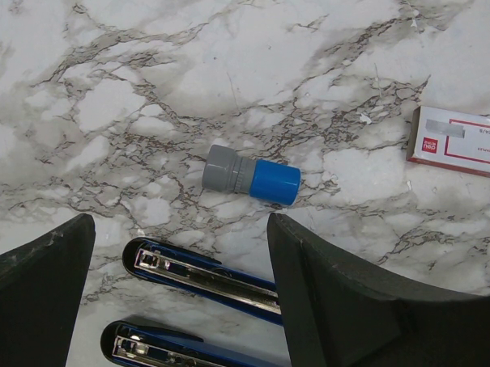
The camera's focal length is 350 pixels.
Q: From the tips of the fingers, how far forward along the approach axis is the blue cap at pixel 275,183?
A: 7 centimeters.
Q: Does the direction the gripper faces take it within 5 centimeters of the blue cap at pixel 275,183?
A: Nope.
Q: How should I move, left or right, to get my gripper in line with the white cardboard staple box at pixel 464,142?
A: Right.
Q: The white cardboard staple box at pixel 464,142 is how far from the camera?
A: 24 centimeters.
Q: is the red label at pixel 428,142 left of the jaws
A: Nope.
Q: Would a 5.3 centimeters advance of the TCP along its approach vector fall short of the red label at pixel 428,142?
A: Yep.
